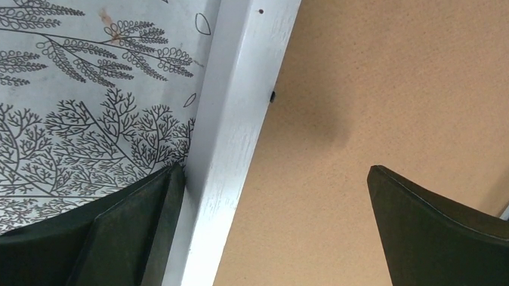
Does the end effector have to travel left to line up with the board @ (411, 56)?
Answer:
no
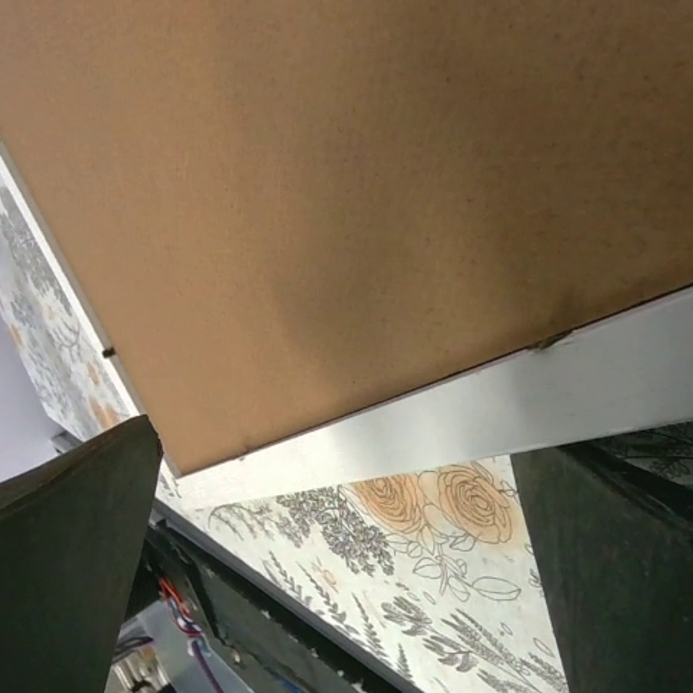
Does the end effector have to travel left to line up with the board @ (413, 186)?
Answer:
no
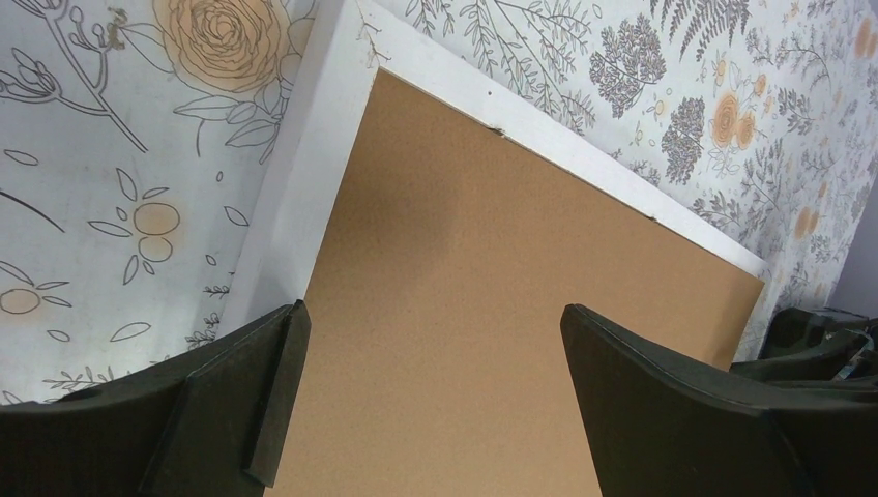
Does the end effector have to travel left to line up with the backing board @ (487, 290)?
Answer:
no
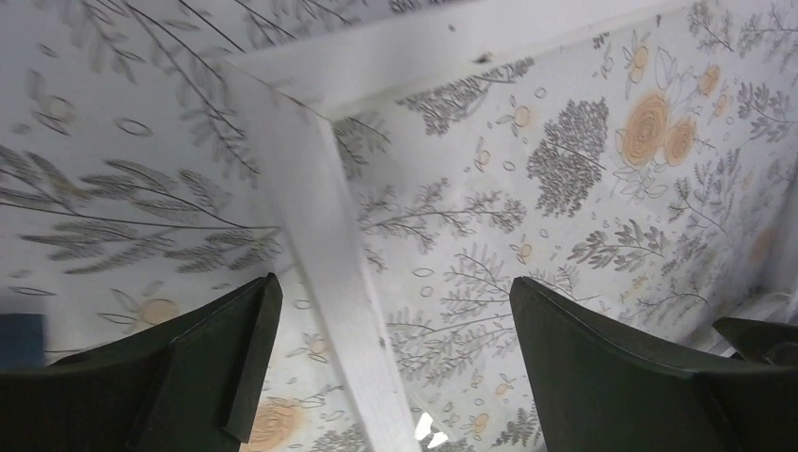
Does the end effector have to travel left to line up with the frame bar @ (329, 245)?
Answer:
yes
